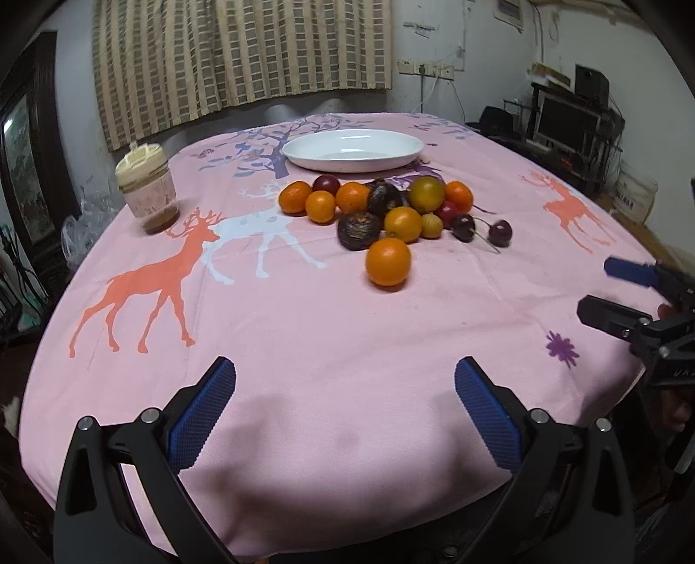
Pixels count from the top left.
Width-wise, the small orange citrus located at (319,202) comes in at 0.033 meters.
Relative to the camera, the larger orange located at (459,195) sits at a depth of 0.273 meters.
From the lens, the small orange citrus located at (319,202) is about 0.278 meters away.
